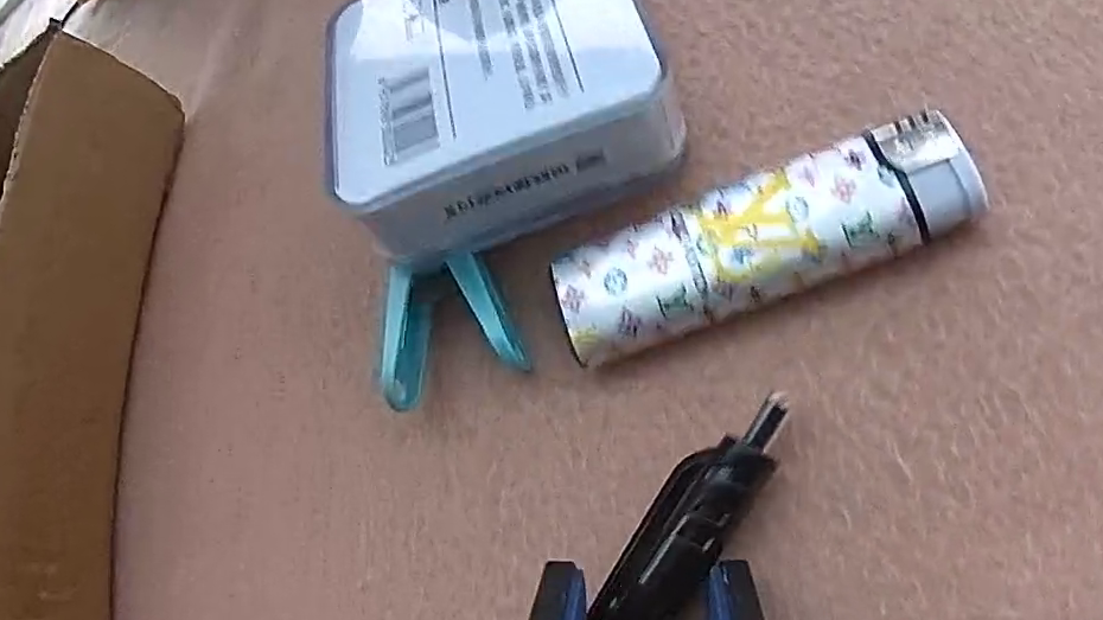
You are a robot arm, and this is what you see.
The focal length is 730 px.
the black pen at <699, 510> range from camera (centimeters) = 12
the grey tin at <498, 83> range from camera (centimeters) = 13
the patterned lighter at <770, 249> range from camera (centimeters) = 13
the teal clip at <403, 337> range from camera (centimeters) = 15
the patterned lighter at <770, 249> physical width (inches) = 1
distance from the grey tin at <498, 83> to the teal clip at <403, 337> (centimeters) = 6
